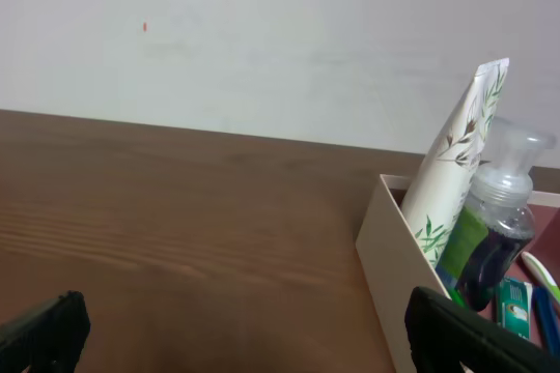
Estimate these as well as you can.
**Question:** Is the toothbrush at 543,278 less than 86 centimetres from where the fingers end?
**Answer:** Yep.

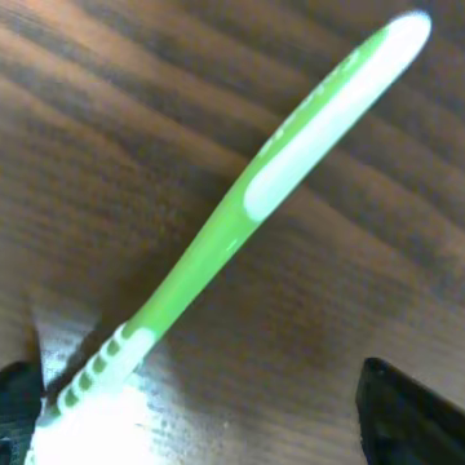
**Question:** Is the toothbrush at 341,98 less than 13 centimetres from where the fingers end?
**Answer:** Yep.

